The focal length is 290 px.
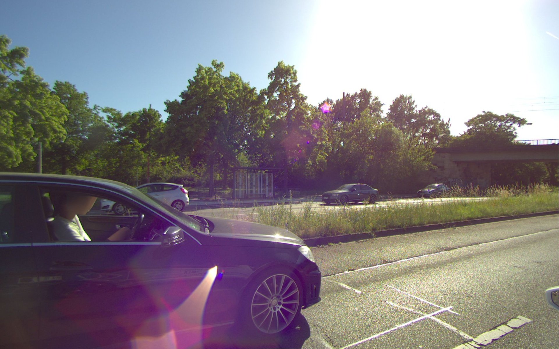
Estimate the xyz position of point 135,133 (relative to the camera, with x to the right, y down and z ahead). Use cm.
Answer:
(-2353, -661, 4603)

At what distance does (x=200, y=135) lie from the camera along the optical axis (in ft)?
77.1

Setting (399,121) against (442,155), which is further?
(399,121)

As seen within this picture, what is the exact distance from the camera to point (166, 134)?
77.3 ft

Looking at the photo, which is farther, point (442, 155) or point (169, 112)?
point (442, 155)

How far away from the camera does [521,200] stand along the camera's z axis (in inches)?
581

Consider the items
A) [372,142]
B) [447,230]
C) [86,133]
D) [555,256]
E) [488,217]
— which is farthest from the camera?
[86,133]

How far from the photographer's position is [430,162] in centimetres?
4202

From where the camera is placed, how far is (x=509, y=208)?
475 inches

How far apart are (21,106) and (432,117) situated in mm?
59632

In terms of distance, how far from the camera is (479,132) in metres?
55.7

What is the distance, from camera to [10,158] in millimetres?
23048

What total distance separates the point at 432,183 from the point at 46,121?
44344 mm

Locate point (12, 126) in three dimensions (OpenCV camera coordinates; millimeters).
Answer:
(-17473, -3092, 18578)

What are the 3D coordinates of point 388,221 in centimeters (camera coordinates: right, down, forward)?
(299, 120, 805)

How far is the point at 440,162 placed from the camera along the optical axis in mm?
41704

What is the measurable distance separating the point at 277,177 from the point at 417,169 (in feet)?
70.3

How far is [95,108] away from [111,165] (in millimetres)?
8822

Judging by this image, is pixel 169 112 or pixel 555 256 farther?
pixel 169 112

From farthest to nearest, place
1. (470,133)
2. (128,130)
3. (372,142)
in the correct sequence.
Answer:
(470,133) → (128,130) → (372,142)

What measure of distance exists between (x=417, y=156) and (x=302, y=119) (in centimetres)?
1711

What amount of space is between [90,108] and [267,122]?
103ft

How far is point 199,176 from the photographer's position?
42502mm
